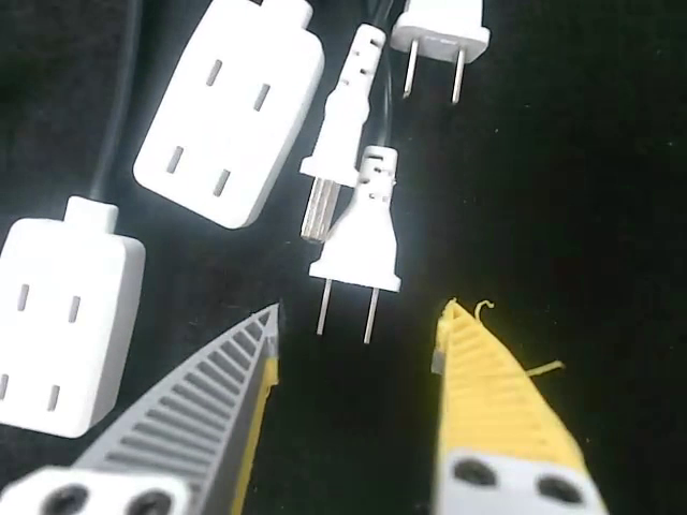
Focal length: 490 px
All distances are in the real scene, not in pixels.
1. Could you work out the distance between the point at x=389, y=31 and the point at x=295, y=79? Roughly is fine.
Approximately 32 millimetres
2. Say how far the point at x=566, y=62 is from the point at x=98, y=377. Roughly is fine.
Approximately 148 millimetres
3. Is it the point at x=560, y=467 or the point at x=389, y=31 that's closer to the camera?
The point at x=560, y=467
